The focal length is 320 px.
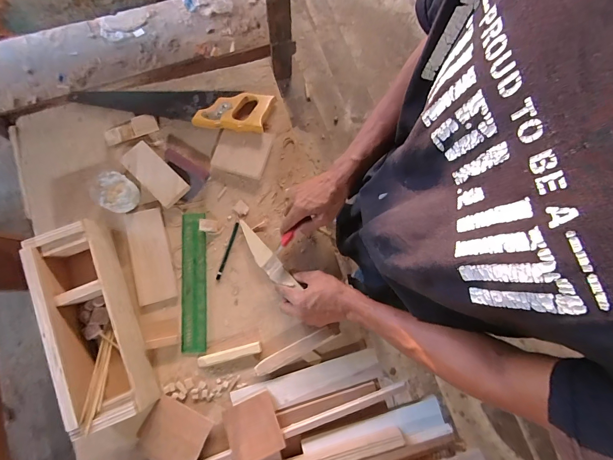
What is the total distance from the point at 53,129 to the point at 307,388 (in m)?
0.699

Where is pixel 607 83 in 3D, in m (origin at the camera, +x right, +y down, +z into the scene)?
(0.155, -0.075, 0.166)

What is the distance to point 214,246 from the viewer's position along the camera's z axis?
606mm

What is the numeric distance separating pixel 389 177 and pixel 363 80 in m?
1.340

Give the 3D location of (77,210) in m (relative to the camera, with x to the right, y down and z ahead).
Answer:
(-0.435, -0.038, 0.613)

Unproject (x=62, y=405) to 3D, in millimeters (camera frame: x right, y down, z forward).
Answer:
(-356, 256, 470)

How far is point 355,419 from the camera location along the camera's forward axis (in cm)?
53.4

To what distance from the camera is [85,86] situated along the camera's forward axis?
1.587 m

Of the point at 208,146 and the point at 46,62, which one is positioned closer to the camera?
the point at 208,146

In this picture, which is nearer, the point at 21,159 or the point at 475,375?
the point at 475,375

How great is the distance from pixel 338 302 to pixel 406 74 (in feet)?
1.107

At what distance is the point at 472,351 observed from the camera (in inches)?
14.95

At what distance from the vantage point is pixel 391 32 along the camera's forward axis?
60.80 inches

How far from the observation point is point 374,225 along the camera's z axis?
39.3cm

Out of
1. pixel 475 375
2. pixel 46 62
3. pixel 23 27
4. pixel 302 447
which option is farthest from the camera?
pixel 46 62

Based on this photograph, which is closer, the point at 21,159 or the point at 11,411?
the point at 21,159

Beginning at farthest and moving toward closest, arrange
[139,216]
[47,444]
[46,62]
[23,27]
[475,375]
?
[46,62], [47,444], [23,27], [139,216], [475,375]

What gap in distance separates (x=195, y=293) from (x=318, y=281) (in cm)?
23.2

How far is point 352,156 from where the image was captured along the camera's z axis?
1.617 feet

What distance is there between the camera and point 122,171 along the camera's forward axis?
629 mm

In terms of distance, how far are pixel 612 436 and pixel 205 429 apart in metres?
0.523

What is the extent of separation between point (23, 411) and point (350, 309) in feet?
4.660

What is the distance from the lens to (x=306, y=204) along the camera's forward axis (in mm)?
520
